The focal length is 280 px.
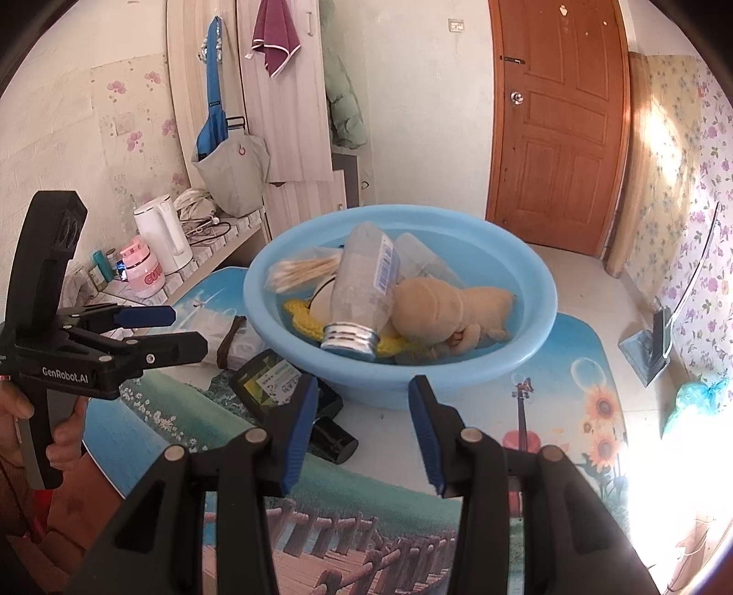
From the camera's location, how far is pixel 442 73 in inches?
41.08

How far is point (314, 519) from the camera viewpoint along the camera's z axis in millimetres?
150

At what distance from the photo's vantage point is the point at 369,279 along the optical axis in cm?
15.6

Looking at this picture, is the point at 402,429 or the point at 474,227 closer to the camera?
the point at 402,429

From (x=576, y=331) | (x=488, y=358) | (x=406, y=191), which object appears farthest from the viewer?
(x=406, y=191)

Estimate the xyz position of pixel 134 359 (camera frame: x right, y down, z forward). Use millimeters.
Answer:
(-119, 26, 109)

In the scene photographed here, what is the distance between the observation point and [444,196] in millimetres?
1528

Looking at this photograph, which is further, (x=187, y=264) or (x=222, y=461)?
(x=187, y=264)

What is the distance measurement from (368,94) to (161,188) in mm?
1167

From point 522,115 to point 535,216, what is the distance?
619 mm

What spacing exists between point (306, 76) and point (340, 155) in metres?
0.635

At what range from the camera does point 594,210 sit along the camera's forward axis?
1.219 m

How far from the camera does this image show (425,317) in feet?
0.531

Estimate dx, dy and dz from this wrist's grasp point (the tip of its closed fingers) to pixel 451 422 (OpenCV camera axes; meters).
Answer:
(0.028, 0.001, -0.045)

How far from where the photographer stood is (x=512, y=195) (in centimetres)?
137.8

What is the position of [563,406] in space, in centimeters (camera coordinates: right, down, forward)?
(18.5, 9.0, 19.9)

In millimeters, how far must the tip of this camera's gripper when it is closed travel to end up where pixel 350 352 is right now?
22

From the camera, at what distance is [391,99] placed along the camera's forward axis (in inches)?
47.96

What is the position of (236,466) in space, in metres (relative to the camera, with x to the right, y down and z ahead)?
(-0.034, 0.043, 0.062)

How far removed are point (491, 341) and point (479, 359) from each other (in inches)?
2.52

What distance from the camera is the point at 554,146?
1096 mm

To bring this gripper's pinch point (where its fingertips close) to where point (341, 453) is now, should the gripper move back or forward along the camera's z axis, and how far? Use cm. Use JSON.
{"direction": "forward", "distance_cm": 4.4}

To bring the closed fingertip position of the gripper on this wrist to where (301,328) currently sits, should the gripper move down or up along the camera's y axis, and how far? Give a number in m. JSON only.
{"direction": "up", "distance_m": 0.023}

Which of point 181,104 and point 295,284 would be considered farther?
point 181,104

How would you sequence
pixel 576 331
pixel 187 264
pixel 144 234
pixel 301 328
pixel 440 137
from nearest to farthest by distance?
pixel 301 328
pixel 576 331
pixel 144 234
pixel 187 264
pixel 440 137

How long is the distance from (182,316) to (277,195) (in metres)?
0.837

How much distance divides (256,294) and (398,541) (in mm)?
199
